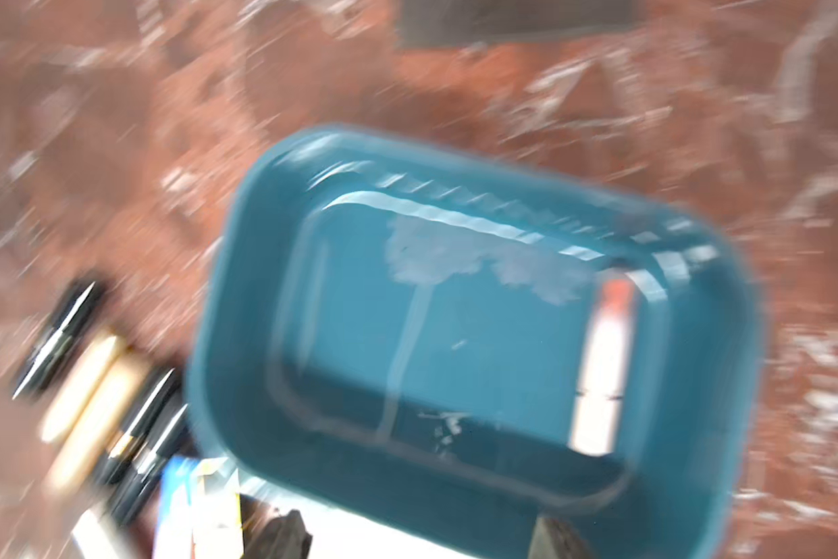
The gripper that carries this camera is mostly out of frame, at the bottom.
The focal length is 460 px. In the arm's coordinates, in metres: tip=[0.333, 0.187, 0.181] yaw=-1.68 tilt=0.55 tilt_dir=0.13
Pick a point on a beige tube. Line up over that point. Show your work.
Beige tube: pixel (107, 345)
Going straight down, the gripper lands at: (458, 390)
Gap right in the image ≈ -0.212 m
Gap up in the image ≈ 0.020 m
Image right, in the arm's axes = (cos(yaw), sin(yaw)) = (cos(-1.68), sin(-1.68)) = (-0.109, -0.994)
Image up, in the arm's axes = (-sin(yaw), cos(yaw)) = (0.994, -0.109)
Move = gap right · image right + gap up · image up = -0.212 · (-0.109, -0.994) + 0.020 · (0.994, -0.109) = (0.043, 0.209) m
New position = tip + move = (0.333, 0.187) + (0.043, 0.209) = (0.376, 0.396) m
Distance to move = √(0.043² + 0.209²) = 0.213 m
Lined up to begin with (within 0.02 m)? 0.213 ≥ 0.02, so no
